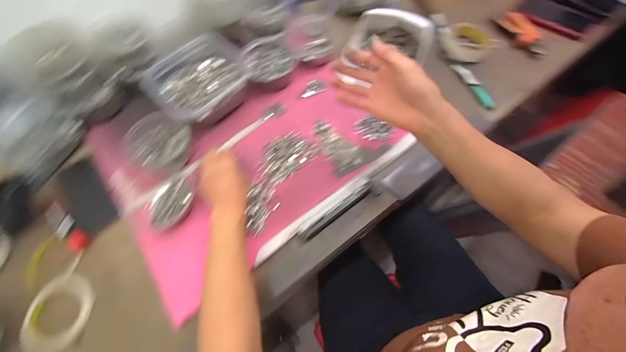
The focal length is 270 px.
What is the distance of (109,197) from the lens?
49.6 centimetres

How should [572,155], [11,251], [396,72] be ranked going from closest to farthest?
1. [396,72]
2. [11,251]
3. [572,155]

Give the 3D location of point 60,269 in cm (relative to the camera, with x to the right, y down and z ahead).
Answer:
(-44.9, 16.7, 47.5)

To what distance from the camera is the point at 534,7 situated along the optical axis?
0.670 metres

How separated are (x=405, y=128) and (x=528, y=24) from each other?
554 mm

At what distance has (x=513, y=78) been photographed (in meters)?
0.556

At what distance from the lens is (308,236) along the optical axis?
0.423 metres

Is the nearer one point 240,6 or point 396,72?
point 396,72

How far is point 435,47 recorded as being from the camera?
1.924 feet

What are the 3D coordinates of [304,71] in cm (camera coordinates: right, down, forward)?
(-2.0, -23.2, 59.2)

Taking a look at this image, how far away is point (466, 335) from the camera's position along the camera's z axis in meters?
0.303

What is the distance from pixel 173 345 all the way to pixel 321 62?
58.6 centimetres

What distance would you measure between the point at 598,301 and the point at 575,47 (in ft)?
2.568

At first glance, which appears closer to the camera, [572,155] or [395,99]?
[395,99]

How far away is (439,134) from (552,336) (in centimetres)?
22.7

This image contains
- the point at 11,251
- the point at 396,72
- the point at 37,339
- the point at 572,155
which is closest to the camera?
the point at 396,72

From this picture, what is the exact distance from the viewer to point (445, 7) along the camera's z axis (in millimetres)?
743

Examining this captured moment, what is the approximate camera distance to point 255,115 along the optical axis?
59.6 centimetres

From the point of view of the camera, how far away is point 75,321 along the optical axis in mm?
410

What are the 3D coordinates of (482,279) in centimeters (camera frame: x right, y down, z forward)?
(34.4, 20.9, 54.0)

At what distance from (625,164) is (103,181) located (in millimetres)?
992

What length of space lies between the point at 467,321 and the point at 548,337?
0.271 feet

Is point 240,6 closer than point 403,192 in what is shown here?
No
